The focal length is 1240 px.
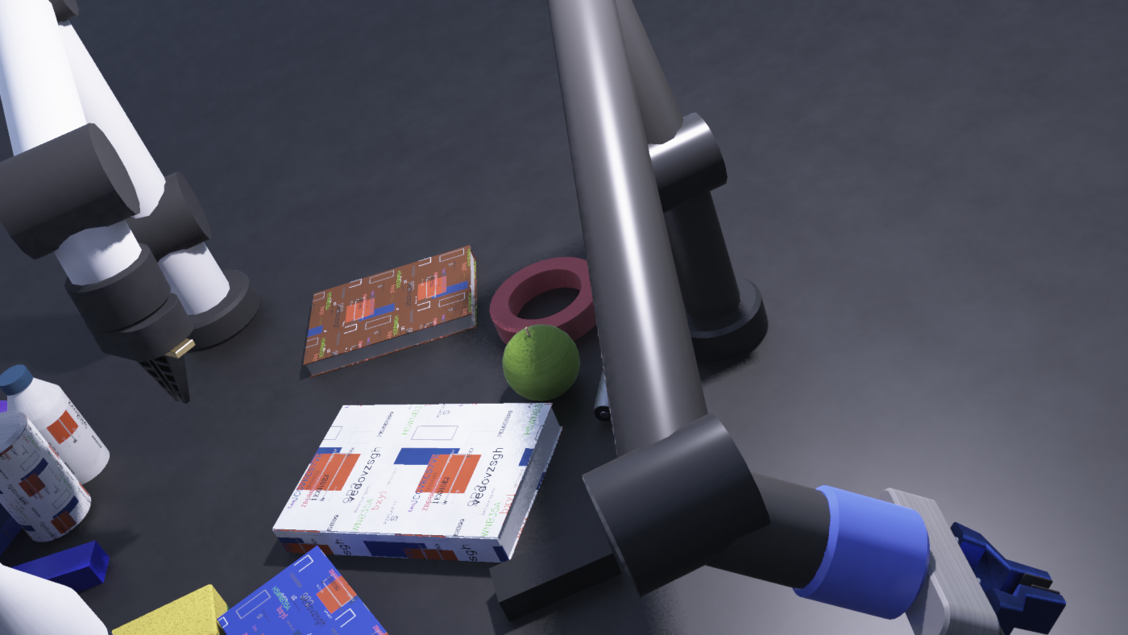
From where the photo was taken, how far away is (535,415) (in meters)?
1.075

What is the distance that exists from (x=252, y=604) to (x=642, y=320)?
0.504m

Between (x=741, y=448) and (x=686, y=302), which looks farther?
(x=686, y=302)

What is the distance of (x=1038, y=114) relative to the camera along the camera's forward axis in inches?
48.50

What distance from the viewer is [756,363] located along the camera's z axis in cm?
108.5

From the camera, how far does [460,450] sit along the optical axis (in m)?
1.071

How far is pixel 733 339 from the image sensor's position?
1.084 meters

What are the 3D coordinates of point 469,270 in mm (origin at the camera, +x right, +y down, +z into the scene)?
(-99, -49, 1304)

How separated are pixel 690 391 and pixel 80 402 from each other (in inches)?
37.92

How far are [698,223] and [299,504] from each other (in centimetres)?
42.2

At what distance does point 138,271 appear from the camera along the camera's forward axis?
3.313ft

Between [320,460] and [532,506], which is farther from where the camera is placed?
[320,460]

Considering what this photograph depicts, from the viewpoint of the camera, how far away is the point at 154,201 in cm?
129.6

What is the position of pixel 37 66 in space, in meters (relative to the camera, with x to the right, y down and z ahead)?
(-0.446, -0.213, 1.052)

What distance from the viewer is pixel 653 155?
0.991m

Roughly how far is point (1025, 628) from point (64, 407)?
946 mm

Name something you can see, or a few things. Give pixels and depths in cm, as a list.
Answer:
- book (422,482): 105.5 cm
- can (38,482): 116.4 cm

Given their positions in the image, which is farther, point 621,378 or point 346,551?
point 346,551
